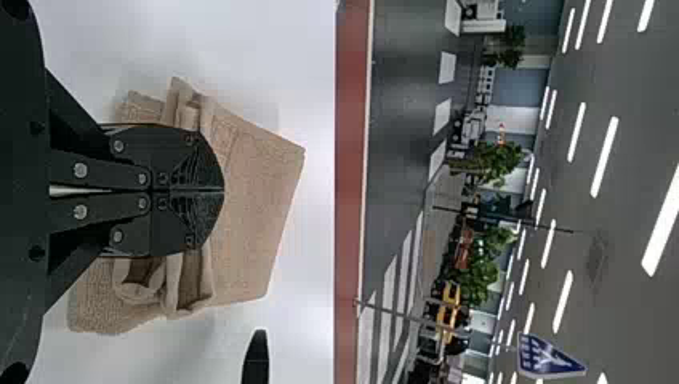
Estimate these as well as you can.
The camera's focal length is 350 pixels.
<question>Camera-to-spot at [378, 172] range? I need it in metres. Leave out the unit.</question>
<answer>3.83</answer>
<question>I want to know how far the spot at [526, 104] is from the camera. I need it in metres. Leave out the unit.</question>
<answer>12.54</answer>
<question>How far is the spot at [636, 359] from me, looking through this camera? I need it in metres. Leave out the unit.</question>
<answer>3.44</answer>
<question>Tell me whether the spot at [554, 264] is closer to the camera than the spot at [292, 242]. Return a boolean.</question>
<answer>False</answer>
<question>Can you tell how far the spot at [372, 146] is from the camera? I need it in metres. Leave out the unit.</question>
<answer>3.51</answer>
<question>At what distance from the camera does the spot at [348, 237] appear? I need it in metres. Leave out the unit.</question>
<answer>3.37</answer>
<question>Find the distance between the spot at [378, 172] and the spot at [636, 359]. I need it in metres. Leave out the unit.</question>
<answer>3.19</answer>
